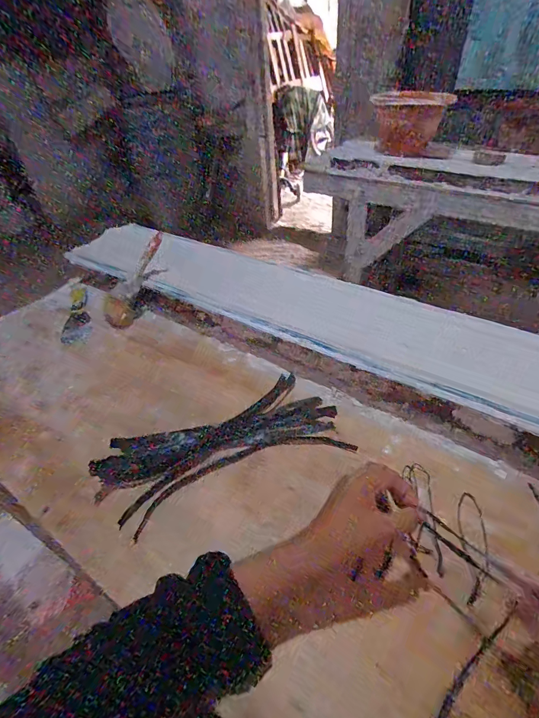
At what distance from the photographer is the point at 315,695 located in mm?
307

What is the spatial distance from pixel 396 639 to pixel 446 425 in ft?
0.81

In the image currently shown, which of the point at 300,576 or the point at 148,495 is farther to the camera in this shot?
the point at 148,495

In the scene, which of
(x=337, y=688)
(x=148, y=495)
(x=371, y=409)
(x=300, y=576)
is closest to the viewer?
(x=337, y=688)

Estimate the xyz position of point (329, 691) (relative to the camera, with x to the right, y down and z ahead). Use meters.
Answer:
(0.051, 0.283, 0.310)

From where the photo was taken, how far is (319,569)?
372 millimetres

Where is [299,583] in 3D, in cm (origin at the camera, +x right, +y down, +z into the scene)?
(3.0, 22.2, 36.0)

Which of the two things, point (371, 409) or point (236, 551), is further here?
point (371, 409)

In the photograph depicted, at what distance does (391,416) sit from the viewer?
0.50 meters

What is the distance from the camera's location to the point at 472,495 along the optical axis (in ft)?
1.40

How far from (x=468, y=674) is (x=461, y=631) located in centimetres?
3.0

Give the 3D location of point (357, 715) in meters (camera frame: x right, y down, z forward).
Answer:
(0.072, 0.294, 0.300)

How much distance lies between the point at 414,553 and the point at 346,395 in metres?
0.21

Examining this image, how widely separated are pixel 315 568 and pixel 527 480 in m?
0.27

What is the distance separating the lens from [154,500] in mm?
429

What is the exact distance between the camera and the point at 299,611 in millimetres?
344

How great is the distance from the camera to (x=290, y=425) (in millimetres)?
501

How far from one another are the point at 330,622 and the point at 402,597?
7.5 centimetres

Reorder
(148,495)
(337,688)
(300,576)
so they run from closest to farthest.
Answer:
1. (337,688)
2. (300,576)
3. (148,495)

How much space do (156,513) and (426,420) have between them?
0.36m

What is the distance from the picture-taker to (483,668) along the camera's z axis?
1.022ft

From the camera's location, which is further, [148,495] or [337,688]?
[148,495]

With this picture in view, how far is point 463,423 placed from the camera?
466 millimetres
